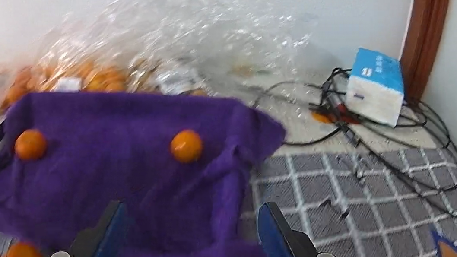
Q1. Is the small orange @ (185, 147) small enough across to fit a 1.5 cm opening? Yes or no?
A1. No

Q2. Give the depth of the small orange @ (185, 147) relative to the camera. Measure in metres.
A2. 0.272

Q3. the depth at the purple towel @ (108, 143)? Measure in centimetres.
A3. 31.3

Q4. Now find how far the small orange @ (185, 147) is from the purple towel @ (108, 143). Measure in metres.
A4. 0.103

